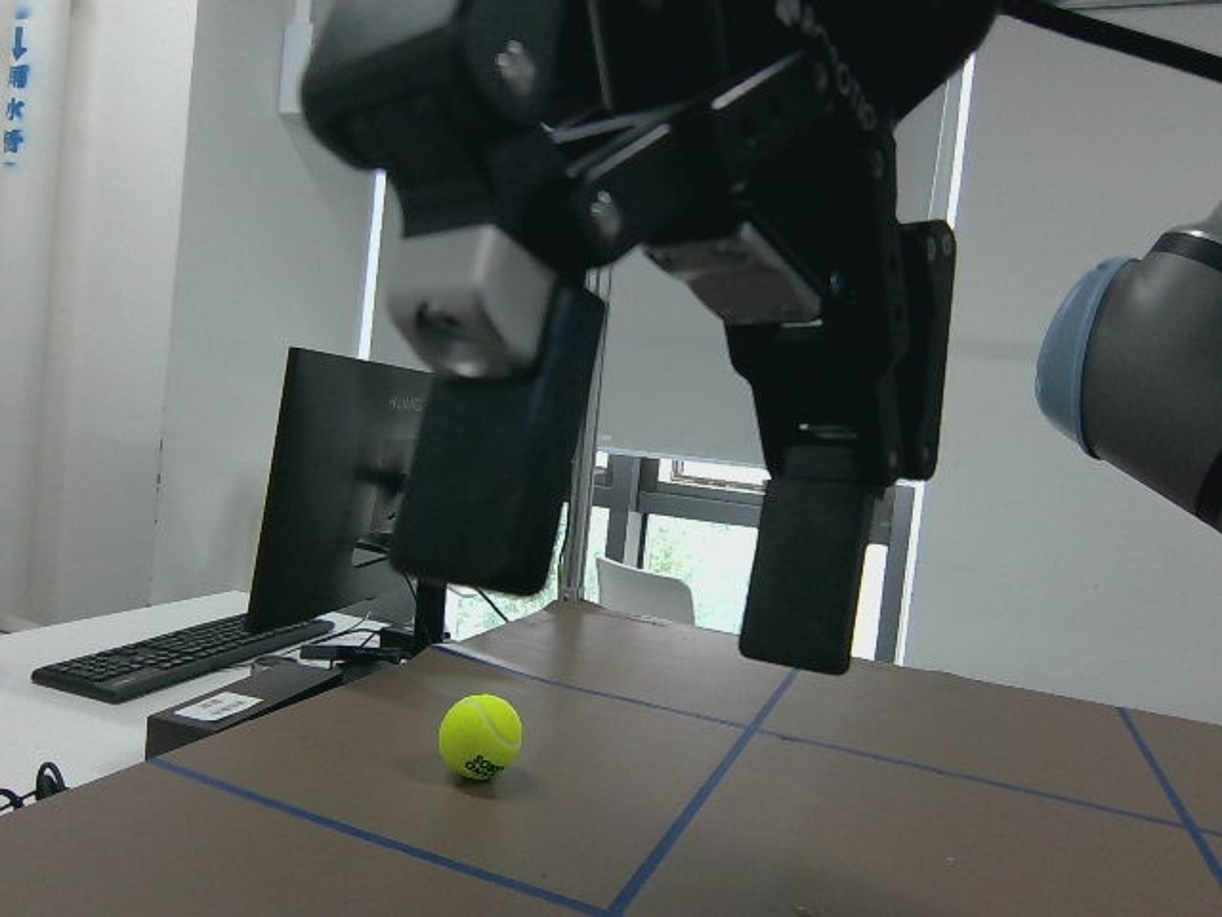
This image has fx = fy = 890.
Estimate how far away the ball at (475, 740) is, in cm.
69.3
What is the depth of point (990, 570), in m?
2.264
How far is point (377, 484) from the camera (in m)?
1.181
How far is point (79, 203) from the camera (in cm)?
219.8
